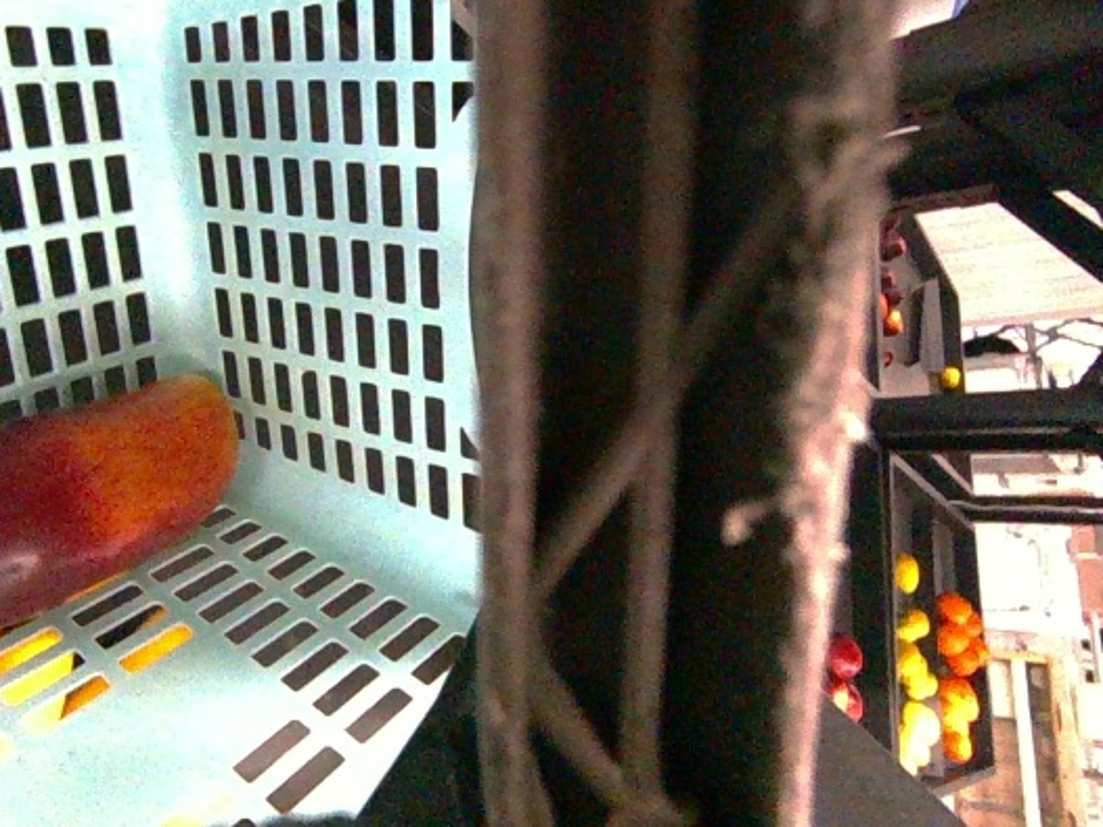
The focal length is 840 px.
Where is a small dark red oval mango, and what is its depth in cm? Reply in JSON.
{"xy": [68, 499], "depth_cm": 26.6}
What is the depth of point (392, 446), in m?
0.30
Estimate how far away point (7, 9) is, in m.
0.27
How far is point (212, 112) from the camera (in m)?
0.30
